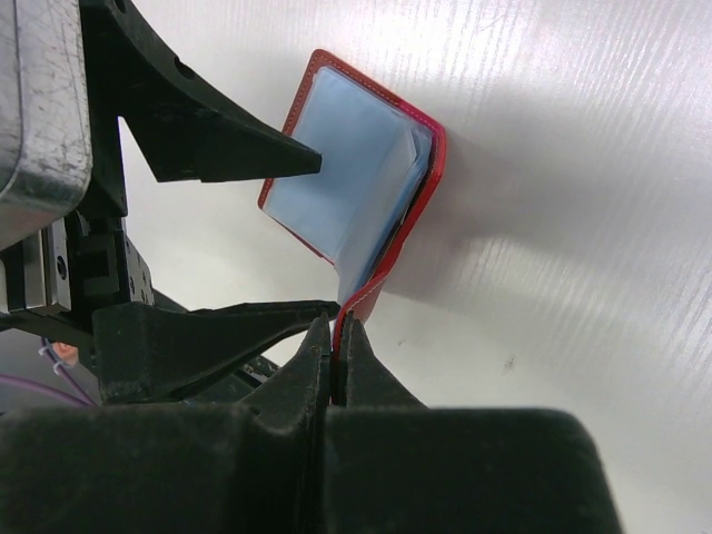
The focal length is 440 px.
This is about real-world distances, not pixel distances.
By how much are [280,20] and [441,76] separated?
0.337 ft

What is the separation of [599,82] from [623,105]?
1.3cm

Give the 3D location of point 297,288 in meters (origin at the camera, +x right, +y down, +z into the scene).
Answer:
(-0.041, 0.013, 0.291)

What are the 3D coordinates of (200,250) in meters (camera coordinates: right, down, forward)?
(-0.122, -0.014, 0.335)

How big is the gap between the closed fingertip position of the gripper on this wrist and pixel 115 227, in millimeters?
85

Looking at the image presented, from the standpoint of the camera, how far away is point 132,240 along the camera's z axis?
0.38 meters

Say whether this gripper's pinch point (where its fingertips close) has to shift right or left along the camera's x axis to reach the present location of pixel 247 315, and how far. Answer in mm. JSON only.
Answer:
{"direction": "left", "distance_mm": 32}

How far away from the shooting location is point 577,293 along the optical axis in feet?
0.65

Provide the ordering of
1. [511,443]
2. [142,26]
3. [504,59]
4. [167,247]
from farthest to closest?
[167,247] → [504,59] → [142,26] → [511,443]

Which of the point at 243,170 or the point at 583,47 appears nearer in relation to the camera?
the point at 583,47

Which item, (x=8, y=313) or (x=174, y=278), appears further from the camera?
(x=174, y=278)

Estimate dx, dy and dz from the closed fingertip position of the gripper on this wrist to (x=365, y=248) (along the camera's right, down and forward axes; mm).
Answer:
(9, -28, 26)

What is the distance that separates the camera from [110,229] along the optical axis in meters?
0.15

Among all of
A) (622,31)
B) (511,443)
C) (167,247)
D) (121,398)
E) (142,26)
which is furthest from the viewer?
(167,247)

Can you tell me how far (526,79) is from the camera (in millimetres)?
186

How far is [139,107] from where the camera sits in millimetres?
155

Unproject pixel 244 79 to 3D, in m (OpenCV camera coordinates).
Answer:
(-0.071, -0.117, 0.268)

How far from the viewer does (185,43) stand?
0.29m

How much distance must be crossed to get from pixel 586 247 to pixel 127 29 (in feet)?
0.63

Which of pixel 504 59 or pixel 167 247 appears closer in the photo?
pixel 504 59

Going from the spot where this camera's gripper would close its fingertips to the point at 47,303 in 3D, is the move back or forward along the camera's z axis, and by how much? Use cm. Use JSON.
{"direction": "back", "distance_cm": 4.9}

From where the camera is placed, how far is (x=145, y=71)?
0.14 metres

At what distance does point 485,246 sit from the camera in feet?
0.71

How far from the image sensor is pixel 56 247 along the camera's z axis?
0.10 m

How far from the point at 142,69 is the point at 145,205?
24.4 centimetres

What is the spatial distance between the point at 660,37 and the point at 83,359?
1.912ft

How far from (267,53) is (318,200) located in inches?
3.59
